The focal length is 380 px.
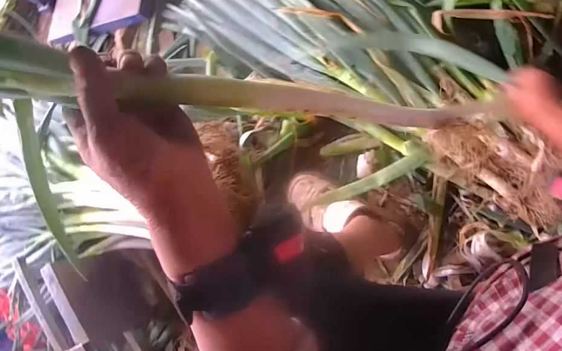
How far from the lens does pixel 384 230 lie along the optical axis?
1.976ft

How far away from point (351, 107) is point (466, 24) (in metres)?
0.43

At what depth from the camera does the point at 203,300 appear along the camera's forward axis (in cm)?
21.8

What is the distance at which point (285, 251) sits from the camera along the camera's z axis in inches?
9.13

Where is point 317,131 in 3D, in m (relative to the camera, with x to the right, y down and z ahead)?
(0.068, -0.081, 0.692)

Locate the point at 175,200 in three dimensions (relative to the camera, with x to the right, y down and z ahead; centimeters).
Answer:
(-5.9, 1.4, 20.4)

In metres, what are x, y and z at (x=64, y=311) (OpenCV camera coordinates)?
(-0.416, 0.261, 0.590)

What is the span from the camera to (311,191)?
0.67 m

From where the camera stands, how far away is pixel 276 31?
2.183 ft

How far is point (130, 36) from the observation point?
2.799ft

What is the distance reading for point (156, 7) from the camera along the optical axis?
0.81m

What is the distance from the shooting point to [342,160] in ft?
2.31

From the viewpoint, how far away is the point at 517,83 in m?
0.40
